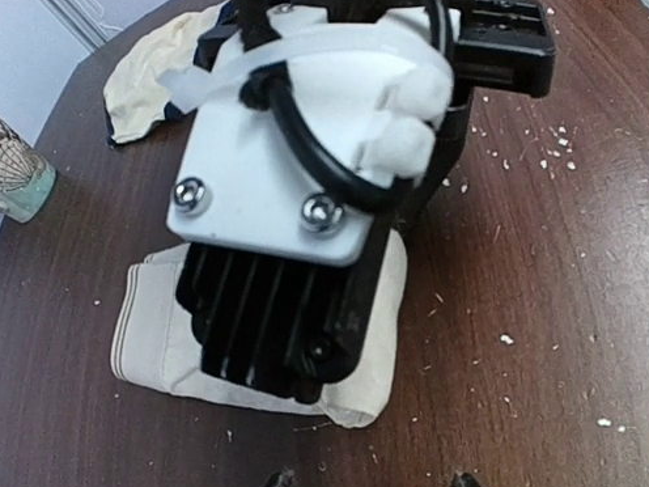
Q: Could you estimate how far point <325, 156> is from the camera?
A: About 6.7cm from the camera.
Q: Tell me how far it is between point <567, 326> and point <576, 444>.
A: Just about 4.6cm.
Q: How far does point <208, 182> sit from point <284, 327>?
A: Around 2.9cm.
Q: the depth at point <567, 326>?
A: 14.9cm, roughly.
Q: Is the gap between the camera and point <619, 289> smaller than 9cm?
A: No
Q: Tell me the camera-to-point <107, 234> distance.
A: Somewhere near 32.1cm.
